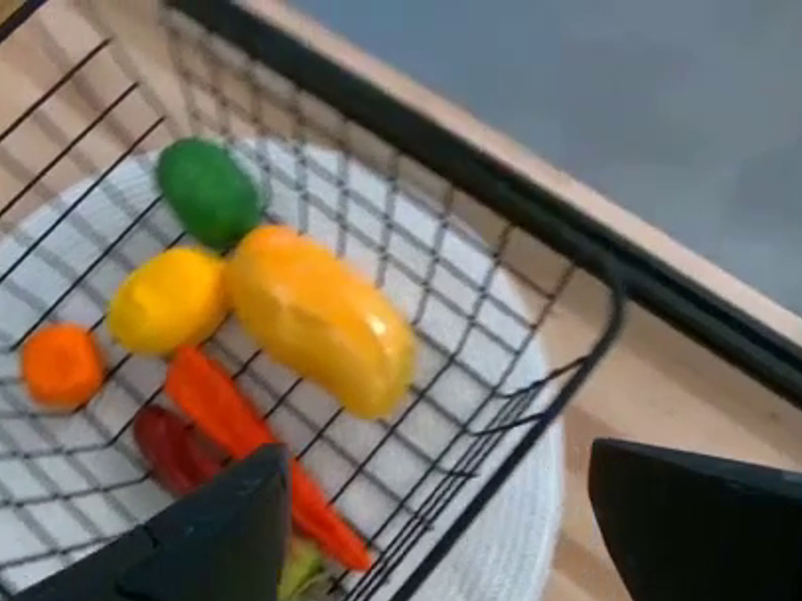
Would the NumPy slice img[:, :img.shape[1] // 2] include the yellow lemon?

Yes.

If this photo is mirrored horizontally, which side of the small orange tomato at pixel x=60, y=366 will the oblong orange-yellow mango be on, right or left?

Left.

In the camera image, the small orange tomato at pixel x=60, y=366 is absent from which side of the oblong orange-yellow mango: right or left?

Right.

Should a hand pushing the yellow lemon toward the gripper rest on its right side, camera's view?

No.

